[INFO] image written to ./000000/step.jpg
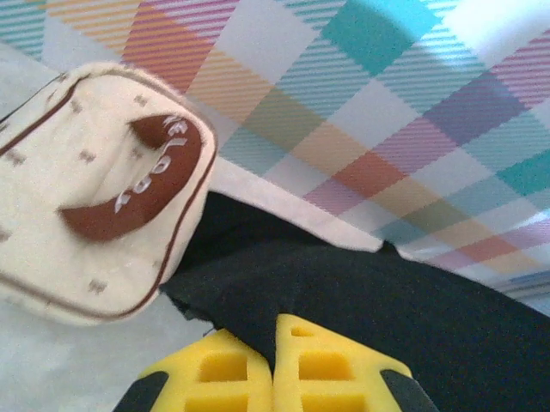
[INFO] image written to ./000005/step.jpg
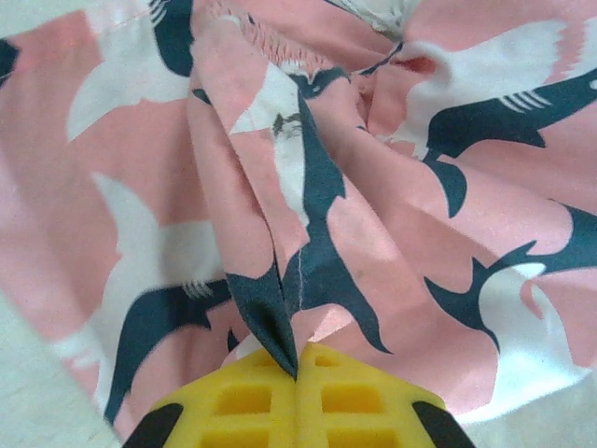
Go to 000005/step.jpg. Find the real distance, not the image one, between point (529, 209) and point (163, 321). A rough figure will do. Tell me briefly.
Best guess: 15 centimetres.

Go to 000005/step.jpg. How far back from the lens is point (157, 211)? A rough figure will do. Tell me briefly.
16 centimetres, roughly.

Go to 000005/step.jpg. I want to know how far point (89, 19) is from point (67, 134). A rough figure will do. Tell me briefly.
Close to 5 centimetres.

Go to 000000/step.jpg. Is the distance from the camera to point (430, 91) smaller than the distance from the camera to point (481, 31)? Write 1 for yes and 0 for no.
0

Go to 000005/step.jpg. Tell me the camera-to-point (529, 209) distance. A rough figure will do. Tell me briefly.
Somewhere near 13 centimetres.

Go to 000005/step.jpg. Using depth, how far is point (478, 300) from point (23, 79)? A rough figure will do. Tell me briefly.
It comes to 21 centimetres.

